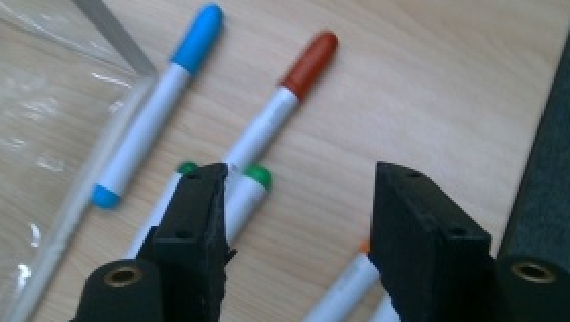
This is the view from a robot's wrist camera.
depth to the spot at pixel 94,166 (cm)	24.1
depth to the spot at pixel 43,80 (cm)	26.2
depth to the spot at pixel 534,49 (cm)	27.5
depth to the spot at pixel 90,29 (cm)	27.4
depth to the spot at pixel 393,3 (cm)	28.4
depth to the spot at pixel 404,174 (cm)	9.4
